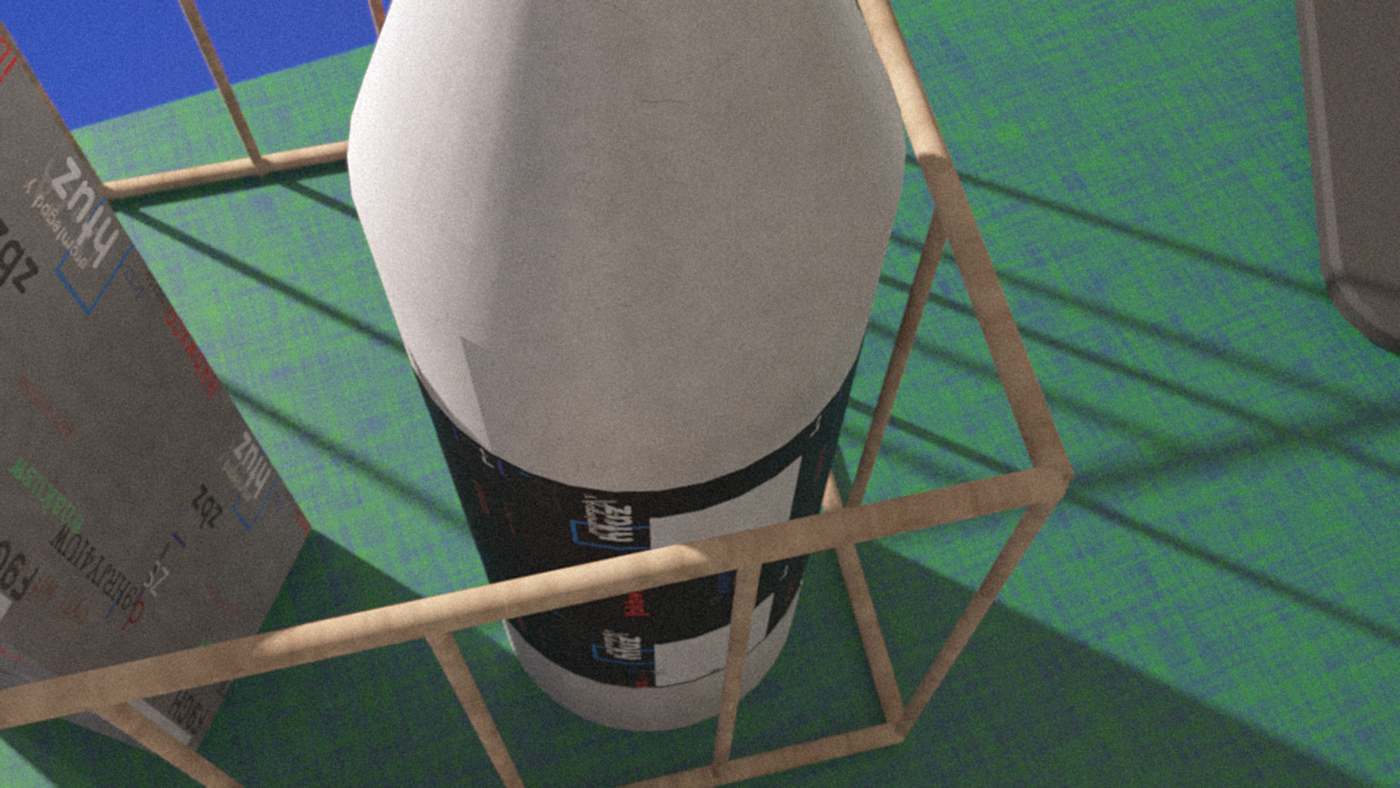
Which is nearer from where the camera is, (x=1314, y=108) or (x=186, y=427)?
(x=186, y=427)

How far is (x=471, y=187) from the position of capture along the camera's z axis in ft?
0.524

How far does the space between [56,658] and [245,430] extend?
65mm

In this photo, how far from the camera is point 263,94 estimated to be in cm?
42.4

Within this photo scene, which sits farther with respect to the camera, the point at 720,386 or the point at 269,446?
the point at 269,446

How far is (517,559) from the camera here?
0.248m

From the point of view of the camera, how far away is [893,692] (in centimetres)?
33.7

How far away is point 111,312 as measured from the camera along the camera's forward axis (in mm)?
240

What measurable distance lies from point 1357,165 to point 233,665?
14.01 inches

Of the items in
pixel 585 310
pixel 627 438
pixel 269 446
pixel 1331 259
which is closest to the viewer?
pixel 585 310

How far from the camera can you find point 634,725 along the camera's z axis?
332mm

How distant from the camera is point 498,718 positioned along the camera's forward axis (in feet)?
1.109

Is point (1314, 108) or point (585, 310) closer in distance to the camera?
point (585, 310)

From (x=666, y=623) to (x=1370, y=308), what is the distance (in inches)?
9.41

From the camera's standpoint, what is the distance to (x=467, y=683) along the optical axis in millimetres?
214

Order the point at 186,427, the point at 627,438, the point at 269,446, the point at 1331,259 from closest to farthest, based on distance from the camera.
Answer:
1. the point at 627,438
2. the point at 186,427
3. the point at 269,446
4. the point at 1331,259

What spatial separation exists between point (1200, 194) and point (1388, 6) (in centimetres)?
9.5

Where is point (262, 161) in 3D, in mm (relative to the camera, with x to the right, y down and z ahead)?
(-129, -68, 405)

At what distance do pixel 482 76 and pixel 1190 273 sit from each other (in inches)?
11.82

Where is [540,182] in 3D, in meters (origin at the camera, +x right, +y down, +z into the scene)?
(-0.018, -0.024, 0.155)

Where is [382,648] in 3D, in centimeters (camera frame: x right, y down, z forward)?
(-8.0, 6.4, 34.5)

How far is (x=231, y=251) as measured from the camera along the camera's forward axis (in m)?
0.398

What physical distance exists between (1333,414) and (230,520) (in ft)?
0.952
